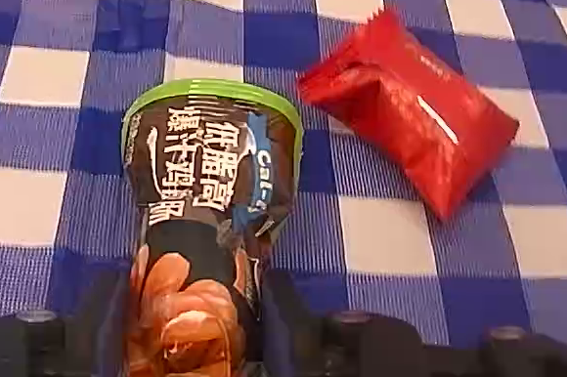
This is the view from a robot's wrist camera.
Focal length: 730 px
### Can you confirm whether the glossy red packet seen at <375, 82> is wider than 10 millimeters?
yep

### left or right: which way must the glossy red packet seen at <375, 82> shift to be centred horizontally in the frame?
left

